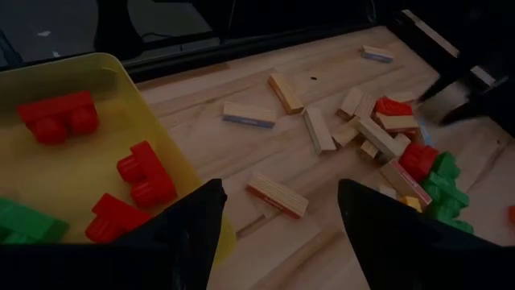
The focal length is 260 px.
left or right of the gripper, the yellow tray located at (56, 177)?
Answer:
Left.
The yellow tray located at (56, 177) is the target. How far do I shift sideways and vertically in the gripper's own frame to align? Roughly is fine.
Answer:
Left 0.22 metres / down 0.06 metres.
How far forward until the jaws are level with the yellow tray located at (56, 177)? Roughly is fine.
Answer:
0.14 metres.
